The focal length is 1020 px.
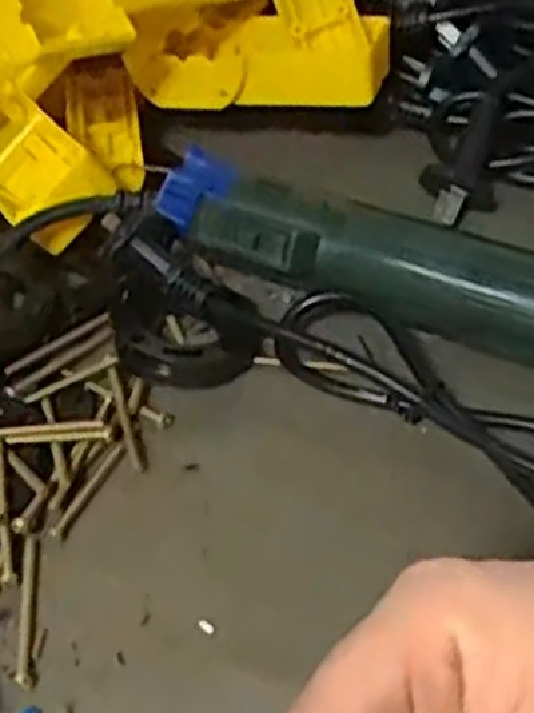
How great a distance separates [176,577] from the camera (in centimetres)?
33.5

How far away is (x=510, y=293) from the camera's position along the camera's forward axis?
380 mm

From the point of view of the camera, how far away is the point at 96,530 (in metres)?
0.35

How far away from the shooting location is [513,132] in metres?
0.48

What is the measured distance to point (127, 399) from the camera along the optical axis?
0.39m

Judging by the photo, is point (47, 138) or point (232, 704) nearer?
point (232, 704)

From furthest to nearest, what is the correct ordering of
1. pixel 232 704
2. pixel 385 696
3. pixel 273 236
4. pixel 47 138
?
pixel 47 138
pixel 273 236
pixel 232 704
pixel 385 696

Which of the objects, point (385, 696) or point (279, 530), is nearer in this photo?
point (385, 696)

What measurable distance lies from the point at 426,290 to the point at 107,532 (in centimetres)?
15.2

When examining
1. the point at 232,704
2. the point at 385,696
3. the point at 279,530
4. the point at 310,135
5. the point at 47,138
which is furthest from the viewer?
the point at 310,135

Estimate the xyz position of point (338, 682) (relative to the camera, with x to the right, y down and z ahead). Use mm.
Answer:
(13, 60, 184)

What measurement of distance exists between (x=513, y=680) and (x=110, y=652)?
16.5 cm

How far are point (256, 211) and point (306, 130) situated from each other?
117 millimetres

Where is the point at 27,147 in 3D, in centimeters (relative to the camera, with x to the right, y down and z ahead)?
(-10.8, -9.3, 46.8)

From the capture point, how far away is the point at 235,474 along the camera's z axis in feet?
1.20

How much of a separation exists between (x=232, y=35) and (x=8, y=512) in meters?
0.26

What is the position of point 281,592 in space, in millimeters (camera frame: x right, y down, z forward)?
(5, 77, 326)

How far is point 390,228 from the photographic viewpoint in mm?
400

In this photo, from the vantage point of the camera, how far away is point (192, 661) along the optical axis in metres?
0.31

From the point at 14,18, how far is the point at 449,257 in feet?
0.63

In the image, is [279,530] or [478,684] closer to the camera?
[478,684]

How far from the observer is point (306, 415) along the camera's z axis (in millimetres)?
382

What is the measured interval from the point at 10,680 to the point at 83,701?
0.081 feet
